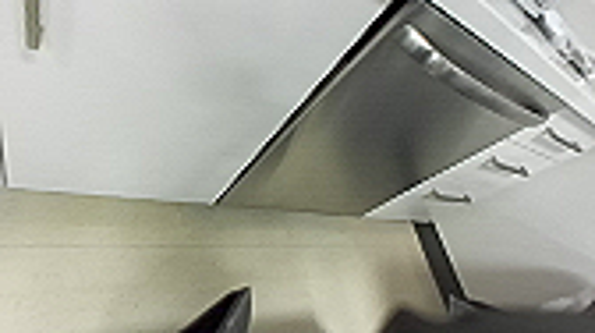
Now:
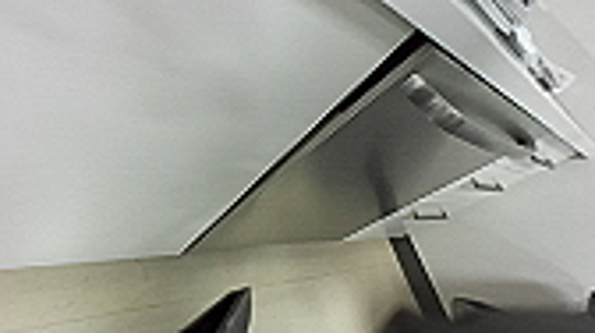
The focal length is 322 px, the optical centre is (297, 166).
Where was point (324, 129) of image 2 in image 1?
[333, 79]
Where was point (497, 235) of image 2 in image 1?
[522, 222]
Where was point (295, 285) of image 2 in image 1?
[315, 250]
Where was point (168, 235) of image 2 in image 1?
[203, 181]
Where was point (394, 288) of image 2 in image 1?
[415, 269]
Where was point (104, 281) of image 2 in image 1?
[150, 221]
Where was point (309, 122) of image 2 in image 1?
[321, 71]
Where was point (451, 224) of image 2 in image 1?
[476, 212]
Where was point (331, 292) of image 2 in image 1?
[349, 262]
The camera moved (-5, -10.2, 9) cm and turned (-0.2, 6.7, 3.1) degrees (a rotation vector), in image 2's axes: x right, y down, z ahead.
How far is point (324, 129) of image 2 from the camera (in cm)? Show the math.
Same point in image 1: (333, 79)
Lens distortion: small
Corrected for the turn = (333, 79) rotated by (0.2, -6.7, -3.1) degrees = (290, 77)
Disparity in y = 77 − 129 = -52 px
Pixels from centre = 77 − 166 = -89 px
Depth = (focal length × move down − pixels from centre × move ahead) / disparity = (322 × (-10.2) − (-89) × 9) / (-52) = (-3284.4 − (-801)) / (-52) = -2483.4 / (-52) = 47.8 cm
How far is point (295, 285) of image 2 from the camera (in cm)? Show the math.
Same point in image 1: (315, 250)
Lens distortion: small
Corrected for the turn = (315, 250) rotated by (0.2, -6.7, -3.1) degrees = (282, 249)
Disparity in y = 249 − 285 = -36 px
Pixels from centre = 249 − 166 = 83 px
Depth = (focal length × move down − pixels from centre × move ahead) / disparity = (322 × (-10.2) − 83 × 9) / (-36) = (-3284.4 − 747) / (-36) = -4031.4 / (-36) = 112.0 cm
